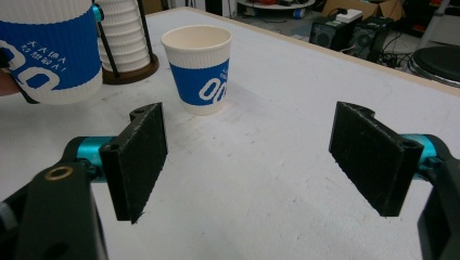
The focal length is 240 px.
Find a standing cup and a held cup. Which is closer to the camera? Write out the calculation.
Standing cup: pixel (197, 67), depth: about 25.3 cm
Held cup: pixel (51, 51), depth: about 15.1 cm
Depths: 15.1 < 25.3
Closer: held cup
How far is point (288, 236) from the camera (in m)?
0.185
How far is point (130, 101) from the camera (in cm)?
33.0
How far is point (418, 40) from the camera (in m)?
2.175
